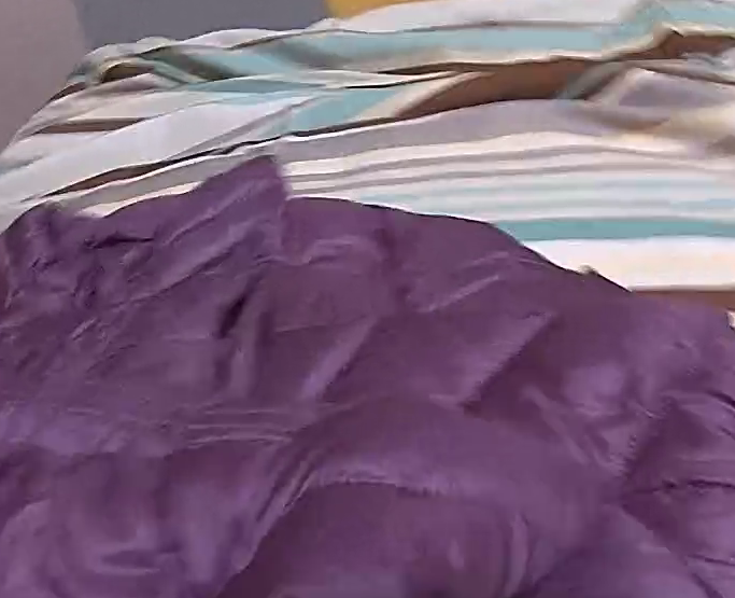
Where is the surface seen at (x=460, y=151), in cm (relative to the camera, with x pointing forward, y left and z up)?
(37.6, -5.3, 8.6)

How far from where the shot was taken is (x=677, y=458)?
0.139 meters

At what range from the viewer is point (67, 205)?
1.581 ft

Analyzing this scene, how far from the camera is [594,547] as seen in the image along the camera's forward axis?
0.397ft

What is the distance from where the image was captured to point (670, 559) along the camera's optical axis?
11.6 cm

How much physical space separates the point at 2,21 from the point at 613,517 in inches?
60.43

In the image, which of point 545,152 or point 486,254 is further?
point 545,152

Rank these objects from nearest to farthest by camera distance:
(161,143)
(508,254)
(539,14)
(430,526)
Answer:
(430,526)
(508,254)
(161,143)
(539,14)

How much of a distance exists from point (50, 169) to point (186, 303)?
1.507 ft

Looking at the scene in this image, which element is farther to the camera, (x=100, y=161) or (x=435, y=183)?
(x=100, y=161)

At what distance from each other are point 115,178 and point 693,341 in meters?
0.475

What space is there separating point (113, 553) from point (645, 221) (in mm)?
257

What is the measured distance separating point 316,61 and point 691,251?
2.205ft

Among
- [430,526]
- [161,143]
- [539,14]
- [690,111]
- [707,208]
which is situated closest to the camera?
[430,526]

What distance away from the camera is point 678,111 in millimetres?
330

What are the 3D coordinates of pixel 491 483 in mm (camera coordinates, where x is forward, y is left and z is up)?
(120, -24, -34)

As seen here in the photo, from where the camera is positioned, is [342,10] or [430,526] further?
[342,10]

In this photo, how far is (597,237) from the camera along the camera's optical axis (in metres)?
0.282

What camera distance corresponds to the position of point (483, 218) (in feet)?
1.028

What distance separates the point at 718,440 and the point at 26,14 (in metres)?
1.495

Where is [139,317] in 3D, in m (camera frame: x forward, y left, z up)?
(0.245, 0.087, -0.005)

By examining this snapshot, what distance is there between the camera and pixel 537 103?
0.395 meters

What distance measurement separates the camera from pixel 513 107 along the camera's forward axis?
1.312 ft
